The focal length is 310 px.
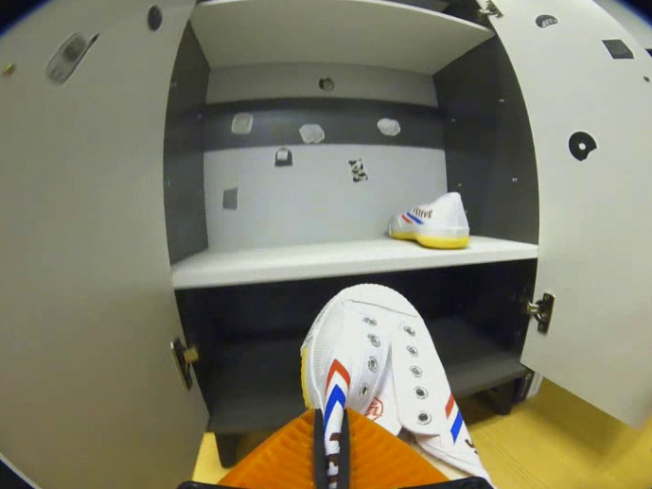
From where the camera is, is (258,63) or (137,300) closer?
(137,300)

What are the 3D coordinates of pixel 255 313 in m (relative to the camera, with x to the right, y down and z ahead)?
(-0.129, 0.142, 0.528)

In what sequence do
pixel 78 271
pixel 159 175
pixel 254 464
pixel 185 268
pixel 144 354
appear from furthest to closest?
pixel 185 268, pixel 159 175, pixel 144 354, pixel 78 271, pixel 254 464

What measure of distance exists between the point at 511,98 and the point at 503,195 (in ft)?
0.584

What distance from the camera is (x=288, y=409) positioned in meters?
0.301

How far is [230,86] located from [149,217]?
0.410m

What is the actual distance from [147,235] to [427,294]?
533 mm

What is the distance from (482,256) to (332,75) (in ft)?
1.595

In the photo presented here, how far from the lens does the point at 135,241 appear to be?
0.648ft

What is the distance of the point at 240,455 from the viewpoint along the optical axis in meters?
0.323

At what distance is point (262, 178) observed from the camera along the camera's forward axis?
1.722 ft

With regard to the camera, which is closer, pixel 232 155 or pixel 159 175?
pixel 159 175

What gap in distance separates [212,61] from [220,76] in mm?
44

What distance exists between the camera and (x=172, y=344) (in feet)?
0.773

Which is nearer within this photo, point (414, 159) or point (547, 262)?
point (547, 262)

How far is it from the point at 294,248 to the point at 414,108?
427 millimetres

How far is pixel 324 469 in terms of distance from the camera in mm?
74

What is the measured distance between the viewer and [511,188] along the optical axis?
1.268ft

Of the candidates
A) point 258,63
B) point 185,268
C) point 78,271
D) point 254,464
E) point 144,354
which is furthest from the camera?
point 258,63

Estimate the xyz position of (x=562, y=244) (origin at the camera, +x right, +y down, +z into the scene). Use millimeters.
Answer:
(287, -10, 286)

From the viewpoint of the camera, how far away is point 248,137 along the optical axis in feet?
1.666

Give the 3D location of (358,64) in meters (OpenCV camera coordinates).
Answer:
(0.066, -0.438, 0.534)

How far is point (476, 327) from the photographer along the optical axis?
474 millimetres
